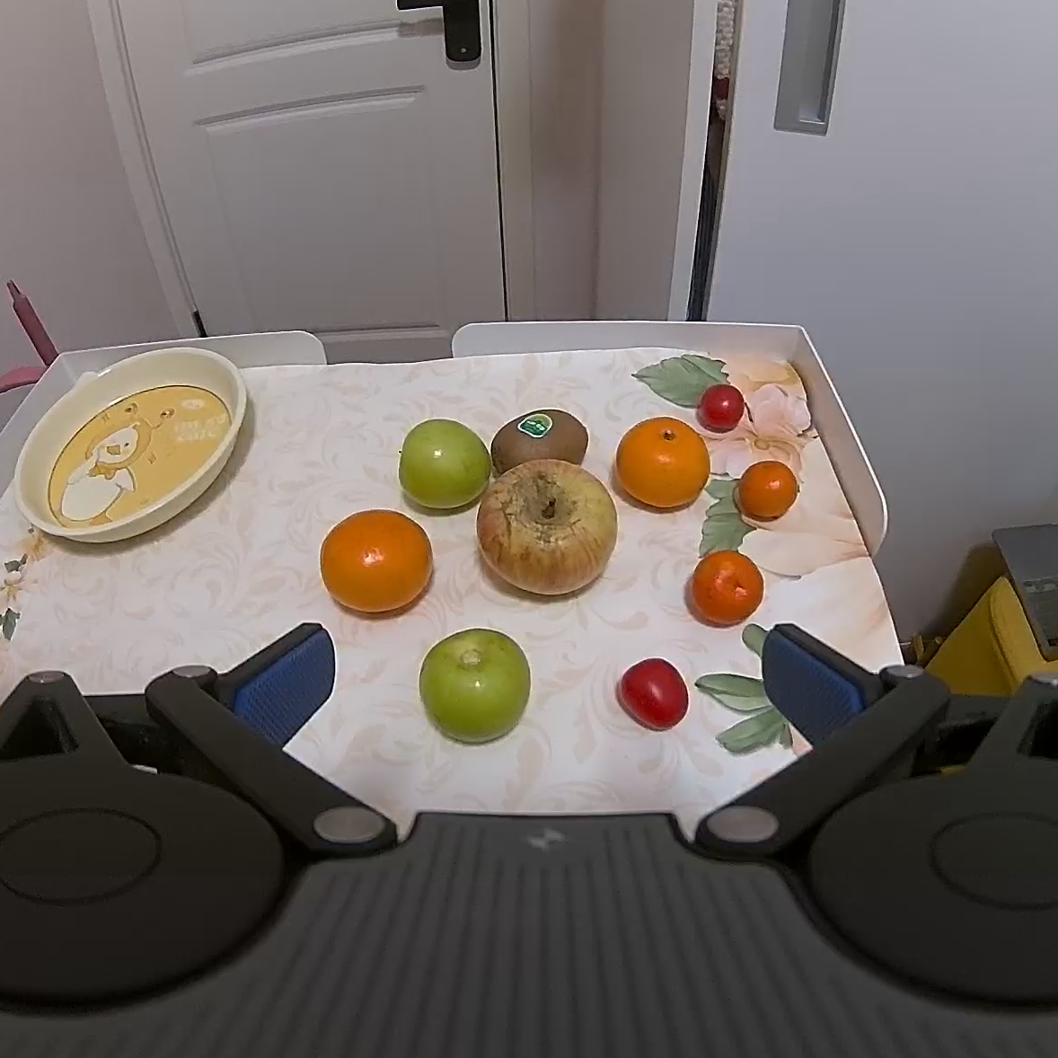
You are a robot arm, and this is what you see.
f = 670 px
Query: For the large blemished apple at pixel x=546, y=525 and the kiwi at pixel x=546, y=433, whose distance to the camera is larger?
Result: Looks like the kiwi.
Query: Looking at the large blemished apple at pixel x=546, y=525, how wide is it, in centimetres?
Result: Close to 7.2 centimetres.
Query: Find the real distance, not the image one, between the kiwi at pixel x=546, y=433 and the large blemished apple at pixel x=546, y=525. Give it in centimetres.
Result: About 9.1 centimetres.
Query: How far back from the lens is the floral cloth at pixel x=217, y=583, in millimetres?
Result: 374 millimetres from the camera.
